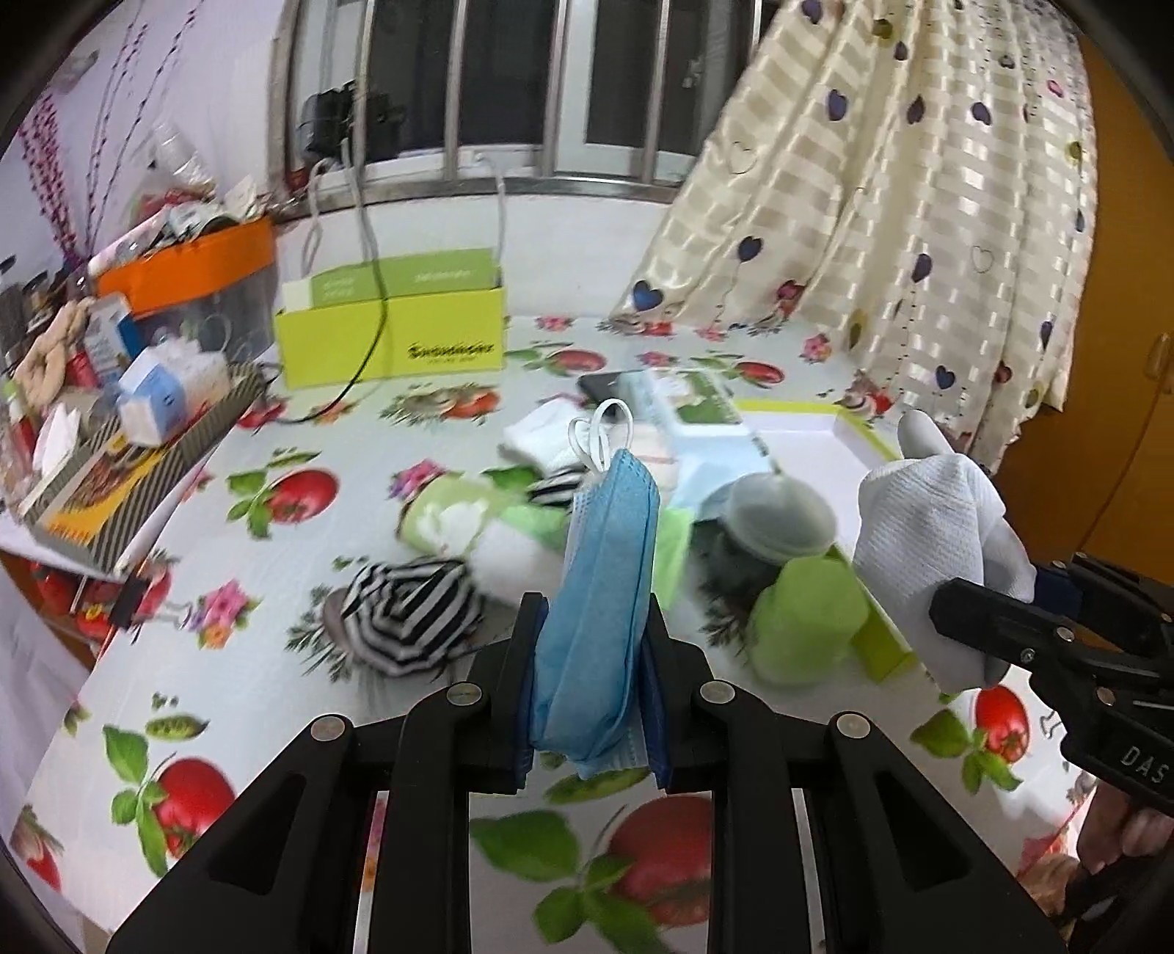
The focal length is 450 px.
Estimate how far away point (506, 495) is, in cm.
27.7
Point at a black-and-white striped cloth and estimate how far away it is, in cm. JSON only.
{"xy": [409, 617], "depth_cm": 19.8}
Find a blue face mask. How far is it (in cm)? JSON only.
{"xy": [588, 641], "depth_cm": 8.9}
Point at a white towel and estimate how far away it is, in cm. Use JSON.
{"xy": [931, 518], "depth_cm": 11.1}
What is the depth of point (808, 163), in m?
0.43
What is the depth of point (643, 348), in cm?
58.8
